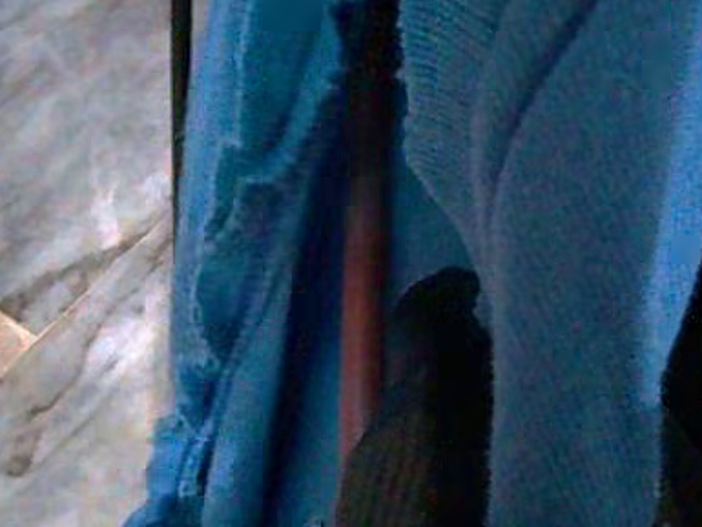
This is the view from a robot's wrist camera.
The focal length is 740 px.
What distance is there between pixel column 81, row 177 and pixel column 53, row 462? I need it in cm.
=> roughly 33.2 cm
Which is nearer to us in this shot, pixel column 44, row 81 or pixel column 8, row 281?
=> It looks like pixel column 8, row 281 is nearer.
In this image, is pixel column 81, row 177 over 38 cm away from the camera?
=> yep
Which one is closer up, pixel column 53, row 462 or pixel column 121, row 77?
=> Pixel column 53, row 462 is nearer.
What's the depth of pixel column 2, row 323 in this frame? I need it in cm.
=> Around 79.2 cm.
Would you say pixel column 57, row 296 lies more than 120 cm from where the camera is?
=> nope
how far is it pixel column 44, row 81 to pixel column 8, row 281
I need it in cm.
=> Just about 28.0 cm.
